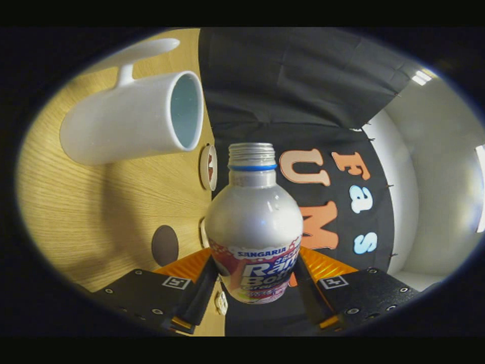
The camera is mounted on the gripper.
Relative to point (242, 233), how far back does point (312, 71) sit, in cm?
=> 43.9
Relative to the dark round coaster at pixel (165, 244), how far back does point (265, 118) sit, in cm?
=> 62.2
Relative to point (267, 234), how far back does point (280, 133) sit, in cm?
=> 78.5
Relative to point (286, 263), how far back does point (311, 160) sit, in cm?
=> 73.2
